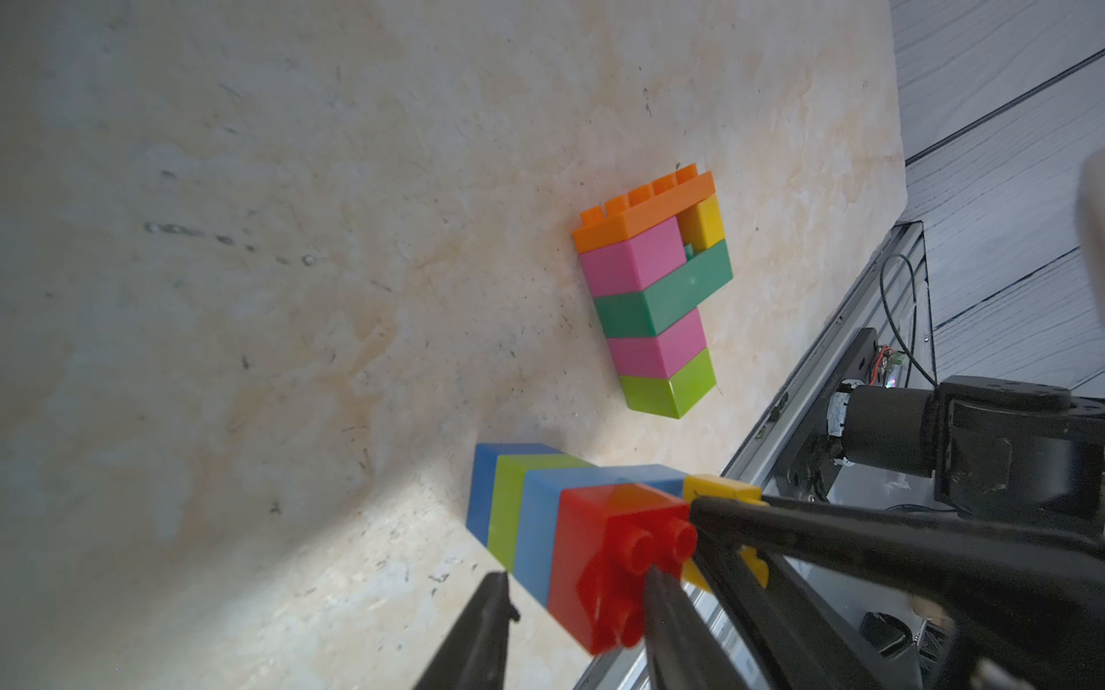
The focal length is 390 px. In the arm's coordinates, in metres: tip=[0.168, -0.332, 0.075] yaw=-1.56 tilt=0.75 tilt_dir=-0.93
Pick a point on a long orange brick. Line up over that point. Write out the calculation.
Long orange brick: pixel (669, 195)
Going straight down, the gripper lands at: (566, 584)
Gap right in the picture ≈ 0.071 m
Gap up in the picture ≈ 0.110 m
Picture right, in the arm's axes = (cos(yaw), sin(yaw)) = (cos(-1.56), sin(-1.56)) = (0.011, -1.000)
Picture up, in the arm's axes = (-sin(yaw), cos(yaw)) = (1.000, 0.011)
Move = gap right × picture right + gap up × picture up = 0.071 × (0.011, -1.000) + 0.110 × (1.000, 0.011) = (0.111, -0.070) m
New position = tip + move = (0.168, -0.332) + (0.111, -0.070) = (0.279, -0.402) m
Length of the move = √(0.111² + (-0.070)²) = 0.131 m
Lined up to begin with (within 0.02 m)? 0.131 ≥ 0.02, so no
